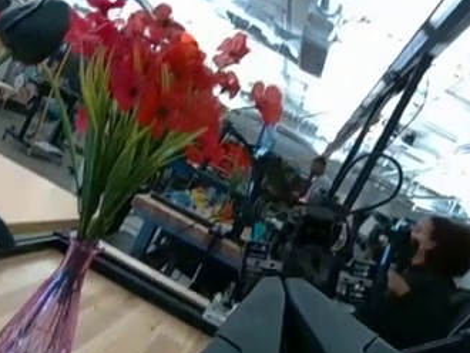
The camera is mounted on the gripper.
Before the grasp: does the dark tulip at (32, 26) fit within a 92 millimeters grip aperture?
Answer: yes
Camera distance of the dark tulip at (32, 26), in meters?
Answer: 0.277 meters
